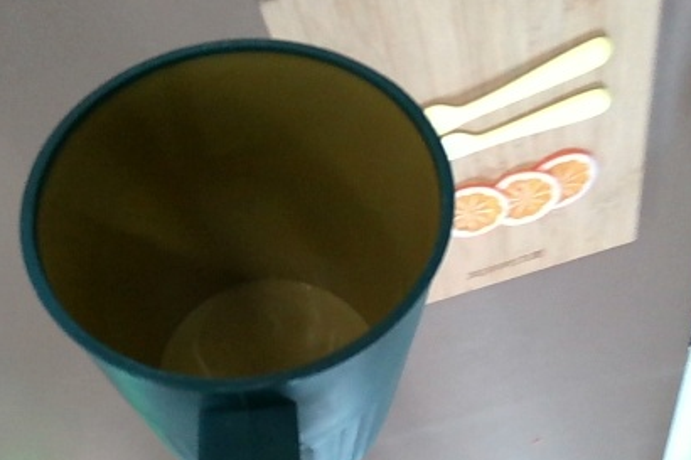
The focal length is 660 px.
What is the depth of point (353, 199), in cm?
16.2
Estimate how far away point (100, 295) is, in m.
0.148
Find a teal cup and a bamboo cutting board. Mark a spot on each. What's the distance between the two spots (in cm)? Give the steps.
Teal cup: pixel (236, 209), depth ≈ 17.2 cm
Bamboo cutting board: pixel (466, 5), depth ≈ 39.7 cm
Offset across the image ≈ 19.8 cm
Depth offset = 39.7 − 17.2 = 22.5 cm
Distance = √(offset across the image² + depth offset²) = √(19.8² + 22.5²) = 30.0 cm
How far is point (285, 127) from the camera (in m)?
0.152
